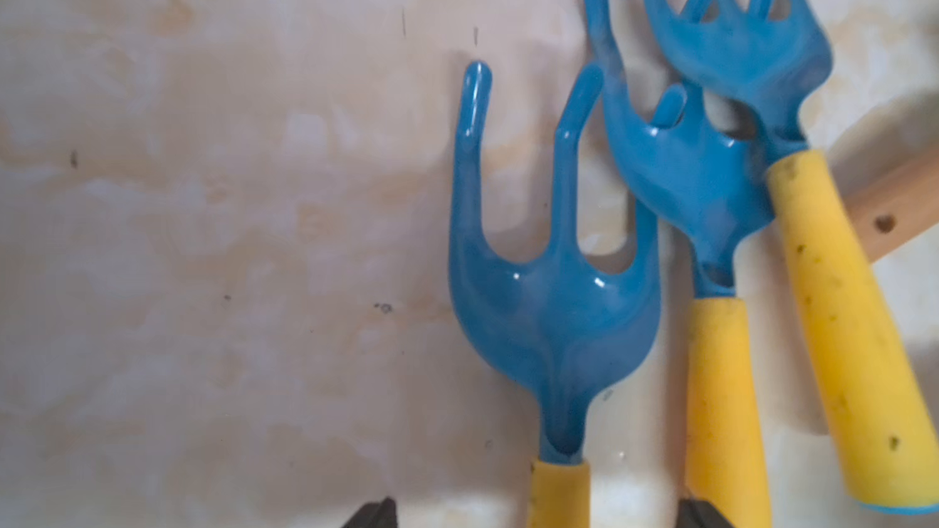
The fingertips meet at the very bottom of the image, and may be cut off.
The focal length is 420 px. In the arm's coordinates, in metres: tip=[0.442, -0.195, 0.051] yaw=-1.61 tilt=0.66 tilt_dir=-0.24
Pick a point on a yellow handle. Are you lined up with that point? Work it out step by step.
Yellow handle: at (880, 424)
Spot straight below the gripper: (514, 479)
Gap right in the picture ≈ 0.104 m
Gap up in the picture ≈ 0.017 m
Picture right, in the arm's axes = (cos(yaw), sin(yaw)) = (cos(-1.61), sin(-1.61)) = (-0.039, -0.999)
Picture up, in the arm's axes = (-sin(yaw), cos(yaw)) = (0.999, -0.039)
Move = gap right × picture right + gap up × picture up = 0.104 × (-0.039, -0.999) + 0.017 × (0.999, -0.039) = (0.013, -0.105) m
Target = tip + move = (0.442, -0.195) + (0.013, -0.105) = (0.455, -0.300) m
Distance to move = √(0.013² + (-0.105)²) = 0.106 m
Lined up (within 0.02 m)? 0.106 ≥ 0.02, so no
